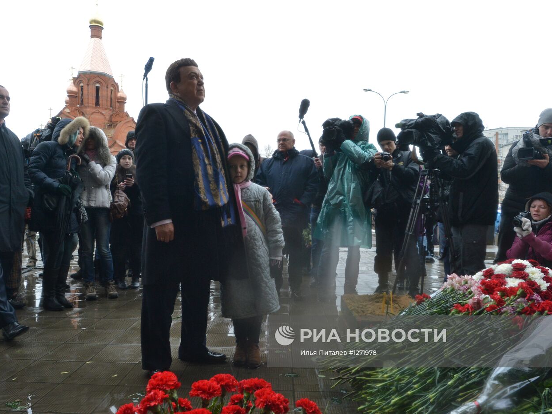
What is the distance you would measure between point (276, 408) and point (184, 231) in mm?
1707

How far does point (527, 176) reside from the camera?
5.01m

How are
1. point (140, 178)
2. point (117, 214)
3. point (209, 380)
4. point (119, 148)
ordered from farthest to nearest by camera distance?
point (119, 148) → point (117, 214) → point (140, 178) → point (209, 380)

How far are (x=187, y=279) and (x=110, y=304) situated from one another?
2.74m

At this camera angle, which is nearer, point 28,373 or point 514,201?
point 28,373

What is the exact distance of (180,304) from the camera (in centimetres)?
545

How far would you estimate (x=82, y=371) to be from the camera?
3.23 metres

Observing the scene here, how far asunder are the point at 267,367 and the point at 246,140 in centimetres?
275

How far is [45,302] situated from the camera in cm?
515

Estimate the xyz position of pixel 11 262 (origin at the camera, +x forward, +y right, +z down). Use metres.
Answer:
(4.72, -2.59, 0.54)

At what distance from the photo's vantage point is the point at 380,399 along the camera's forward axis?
2.41 meters

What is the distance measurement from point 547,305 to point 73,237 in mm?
4779

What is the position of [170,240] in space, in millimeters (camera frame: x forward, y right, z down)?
(3062, -668, 214)

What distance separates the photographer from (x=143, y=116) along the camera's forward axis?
310cm

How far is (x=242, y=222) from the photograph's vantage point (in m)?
3.44

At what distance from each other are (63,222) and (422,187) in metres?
3.79

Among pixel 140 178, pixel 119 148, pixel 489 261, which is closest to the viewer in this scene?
pixel 140 178

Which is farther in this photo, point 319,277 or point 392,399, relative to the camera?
point 319,277

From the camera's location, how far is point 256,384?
1.76 metres

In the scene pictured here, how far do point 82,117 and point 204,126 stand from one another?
283 centimetres

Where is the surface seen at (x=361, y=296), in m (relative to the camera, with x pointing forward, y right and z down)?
(4.51, 0.79, 0.82)

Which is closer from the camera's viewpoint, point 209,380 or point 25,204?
point 209,380

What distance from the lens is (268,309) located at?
338 centimetres
